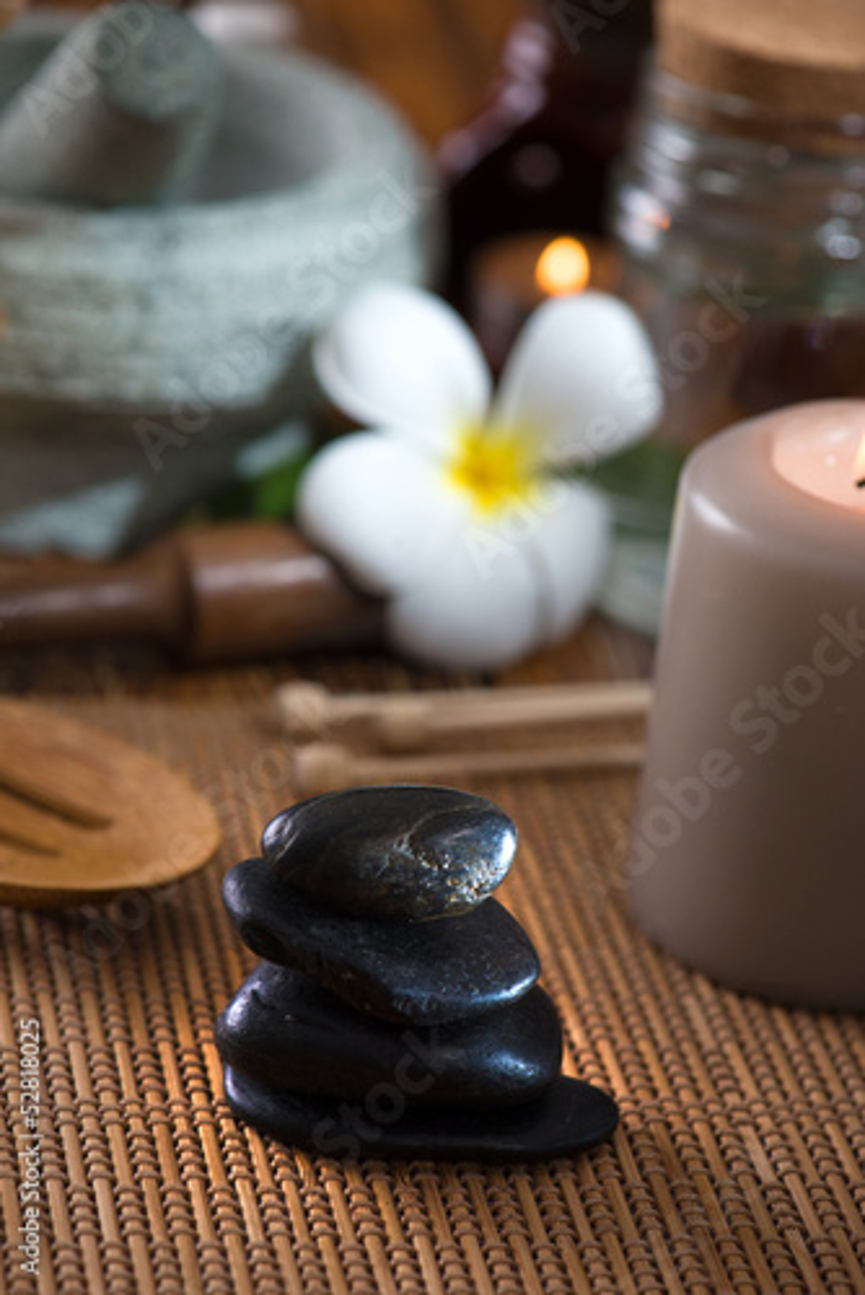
The distance of the white frangipani flower at (x=475, y=467) from the thin wooden stick at (x=457, y=708) is about 2.9 inches.
The distance of the polished dark stone at (x=428, y=1127) from the top black stone at (x=394, y=850) is about 1.9 inches.
The estimated length of the polished dark stone at (x=428, y=1127) is 2.5 inches.
The white frangipani flower lies at roughly 25.3 inches from the camera.
The span of the top black stone at (x=394, y=850) along its longest direction is 1.6 inches.
